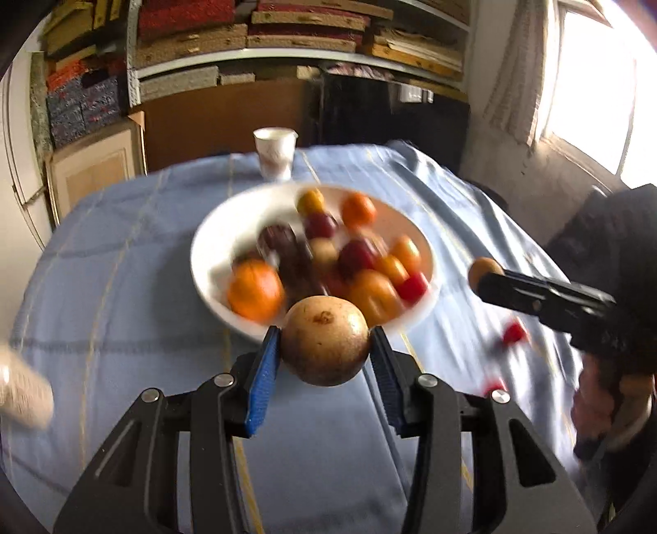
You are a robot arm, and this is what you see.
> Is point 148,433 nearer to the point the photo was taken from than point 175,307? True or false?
true
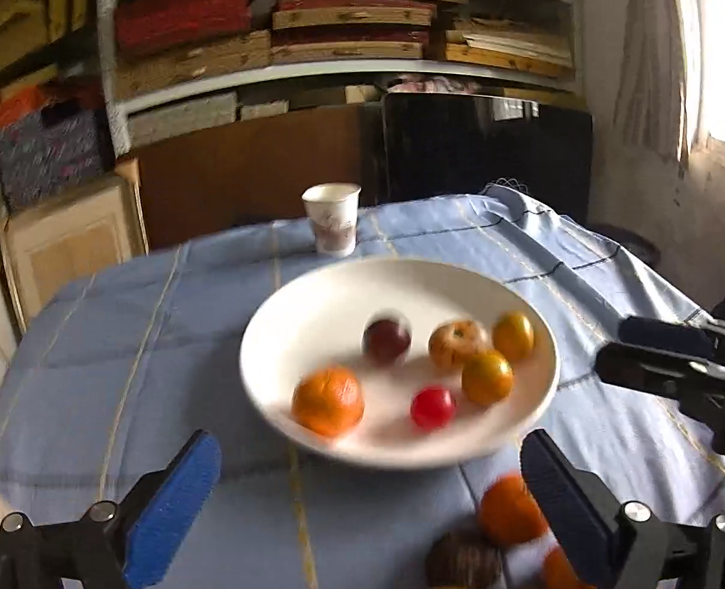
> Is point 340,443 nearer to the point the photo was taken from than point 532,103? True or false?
true
